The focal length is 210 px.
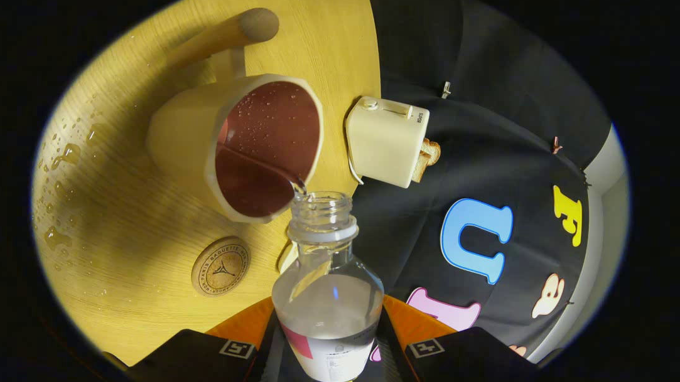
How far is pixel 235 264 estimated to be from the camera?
0.226m

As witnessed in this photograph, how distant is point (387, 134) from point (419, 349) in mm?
380

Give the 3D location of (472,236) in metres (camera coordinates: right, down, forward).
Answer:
(0.469, 0.172, 0.600)

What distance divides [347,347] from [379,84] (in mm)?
746

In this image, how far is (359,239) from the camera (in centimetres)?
64.8

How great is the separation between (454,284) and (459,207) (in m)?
0.312

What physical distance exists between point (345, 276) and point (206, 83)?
0.193 metres

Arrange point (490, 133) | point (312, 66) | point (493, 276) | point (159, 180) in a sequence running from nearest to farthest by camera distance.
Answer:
point (159, 180) < point (312, 66) < point (493, 276) < point (490, 133)

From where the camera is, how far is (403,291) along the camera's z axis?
550 millimetres

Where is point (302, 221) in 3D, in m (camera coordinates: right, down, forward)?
(-0.017, 0.016, 0.090)

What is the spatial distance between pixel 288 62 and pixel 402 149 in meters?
0.274

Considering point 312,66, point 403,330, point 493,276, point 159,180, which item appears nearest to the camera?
point 403,330

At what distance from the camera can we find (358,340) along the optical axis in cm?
8.2

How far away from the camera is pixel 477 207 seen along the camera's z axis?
645mm

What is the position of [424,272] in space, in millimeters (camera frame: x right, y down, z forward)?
(273, 292, 570)

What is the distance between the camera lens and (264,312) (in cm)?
9.7

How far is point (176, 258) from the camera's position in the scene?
0.456ft

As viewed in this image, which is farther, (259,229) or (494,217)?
(494,217)

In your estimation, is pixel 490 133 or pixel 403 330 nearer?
pixel 403 330

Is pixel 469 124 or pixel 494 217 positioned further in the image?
pixel 469 124

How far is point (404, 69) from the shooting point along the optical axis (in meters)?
0.844

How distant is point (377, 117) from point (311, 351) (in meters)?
0.411

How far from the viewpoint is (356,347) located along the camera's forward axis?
85mm
